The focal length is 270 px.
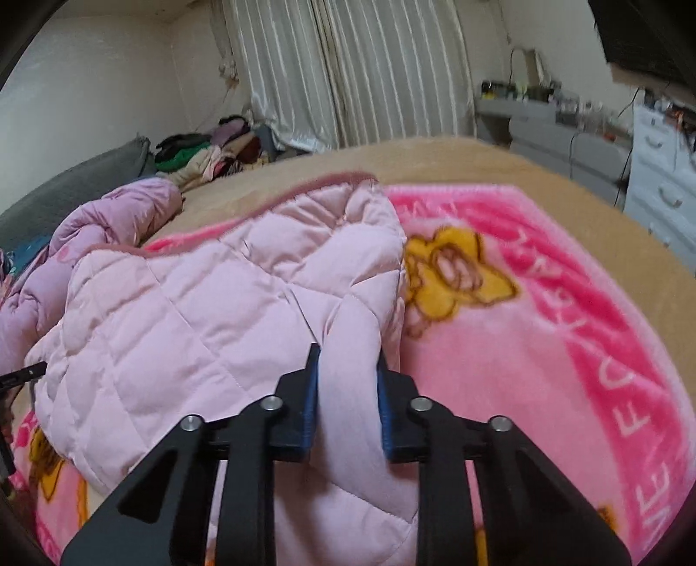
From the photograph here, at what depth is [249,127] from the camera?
6.934 feet

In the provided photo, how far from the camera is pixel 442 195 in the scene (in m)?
0.47

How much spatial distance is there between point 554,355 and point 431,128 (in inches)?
104.13

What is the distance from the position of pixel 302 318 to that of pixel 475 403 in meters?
0.14

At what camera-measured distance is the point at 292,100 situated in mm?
2029

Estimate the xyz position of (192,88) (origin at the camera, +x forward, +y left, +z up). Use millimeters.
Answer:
(1917, 1657, 2144)

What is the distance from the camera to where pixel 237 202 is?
889mm

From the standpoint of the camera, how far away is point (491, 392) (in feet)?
0.57

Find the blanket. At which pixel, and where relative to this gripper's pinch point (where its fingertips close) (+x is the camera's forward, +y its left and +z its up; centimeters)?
[544,327], offset (7.2, -18.8, -0.2)

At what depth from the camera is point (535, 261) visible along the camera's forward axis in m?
0.27

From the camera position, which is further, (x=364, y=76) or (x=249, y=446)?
(x=364, y=76)

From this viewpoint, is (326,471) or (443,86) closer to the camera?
(326,471)

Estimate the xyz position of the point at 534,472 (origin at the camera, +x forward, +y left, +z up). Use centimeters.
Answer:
(4.3, -4.8, -4.7)

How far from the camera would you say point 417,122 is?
215.7 cm

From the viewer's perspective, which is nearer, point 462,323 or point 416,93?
point 462,323

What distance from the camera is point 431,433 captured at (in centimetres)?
6.2

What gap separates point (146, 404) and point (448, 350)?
0.787 ft

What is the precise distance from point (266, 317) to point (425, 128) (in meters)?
2.68
